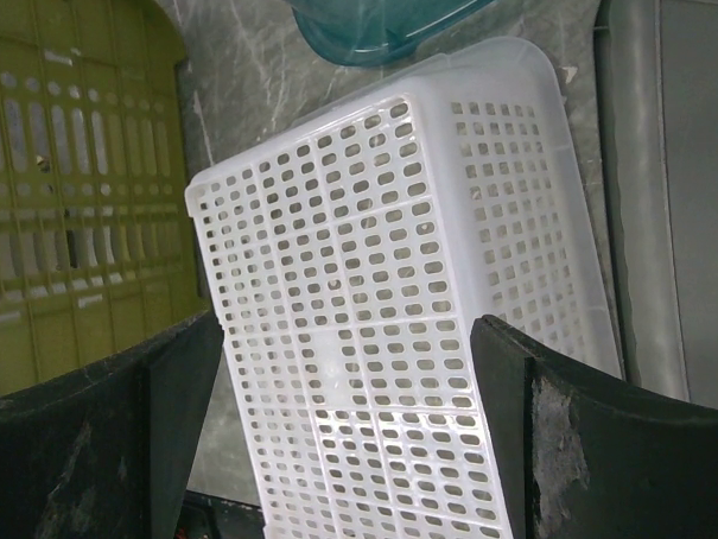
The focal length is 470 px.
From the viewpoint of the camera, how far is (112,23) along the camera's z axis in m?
0.40

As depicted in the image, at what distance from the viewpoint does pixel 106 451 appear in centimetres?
8.1

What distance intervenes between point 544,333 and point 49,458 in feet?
0.75

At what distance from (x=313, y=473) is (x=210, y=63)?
36.7 cm

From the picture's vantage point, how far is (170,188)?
1.506 ft

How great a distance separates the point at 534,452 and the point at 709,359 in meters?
0.15

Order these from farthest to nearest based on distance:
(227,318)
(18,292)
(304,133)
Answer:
1. (18,292)
2. (227,318)
3. (304,133)

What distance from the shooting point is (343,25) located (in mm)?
343

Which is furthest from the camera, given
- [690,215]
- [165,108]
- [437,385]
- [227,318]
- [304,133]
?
[165,108]

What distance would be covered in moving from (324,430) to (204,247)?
14.4 cm

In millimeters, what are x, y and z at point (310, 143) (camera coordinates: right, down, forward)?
(-26, -68, 252)

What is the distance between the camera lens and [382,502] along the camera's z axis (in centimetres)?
26.4

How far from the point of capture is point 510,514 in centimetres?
11.5

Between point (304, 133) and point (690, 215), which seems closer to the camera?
point (690, 215)

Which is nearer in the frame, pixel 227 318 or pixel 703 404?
pixel 703 404

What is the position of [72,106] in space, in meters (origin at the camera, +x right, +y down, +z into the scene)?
(-0.227, -0.130, 0.367)

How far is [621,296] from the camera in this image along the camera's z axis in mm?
268

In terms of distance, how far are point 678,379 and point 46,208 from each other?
42.8 centimetres

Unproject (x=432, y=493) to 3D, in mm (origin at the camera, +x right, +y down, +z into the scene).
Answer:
(38, 117, 243)

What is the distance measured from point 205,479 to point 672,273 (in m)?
0.54

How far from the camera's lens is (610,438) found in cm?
7.1

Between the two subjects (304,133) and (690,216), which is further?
(304,133)

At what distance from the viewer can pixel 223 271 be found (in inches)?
12.21
